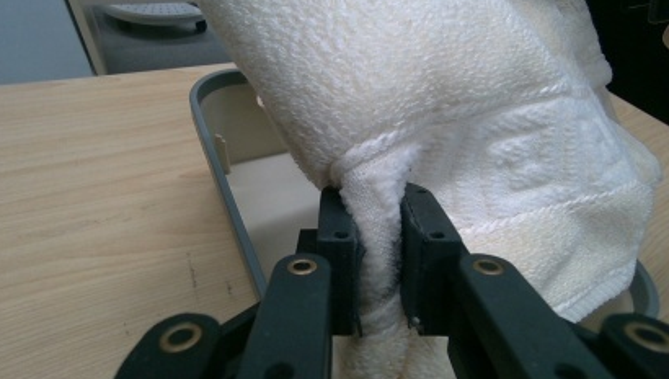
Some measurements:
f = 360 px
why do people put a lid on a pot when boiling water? it keeps the heat in so the water boils faster.
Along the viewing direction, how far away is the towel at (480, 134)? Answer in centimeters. Approximately 11.1 cm
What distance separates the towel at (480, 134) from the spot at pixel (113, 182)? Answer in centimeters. Approximately 29.1 cm
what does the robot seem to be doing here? it seems to be using its gripper to move a towel into or out of a bin.
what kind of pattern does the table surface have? a light wood grain
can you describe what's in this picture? a black gripper is pinching a white towel over a pale bin with a grey rim on a wooden table.
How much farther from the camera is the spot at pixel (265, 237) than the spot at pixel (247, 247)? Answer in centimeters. Approximately 10.9 cm
